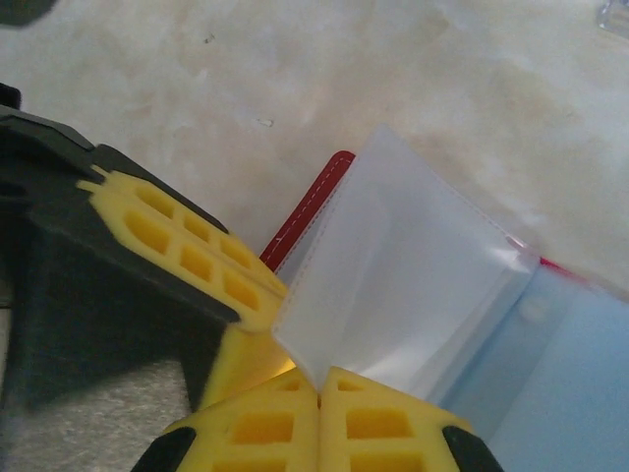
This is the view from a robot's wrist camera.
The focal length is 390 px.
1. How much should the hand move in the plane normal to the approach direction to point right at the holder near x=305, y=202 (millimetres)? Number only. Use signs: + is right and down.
-4, -23
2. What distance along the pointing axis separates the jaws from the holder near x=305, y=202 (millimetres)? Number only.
65
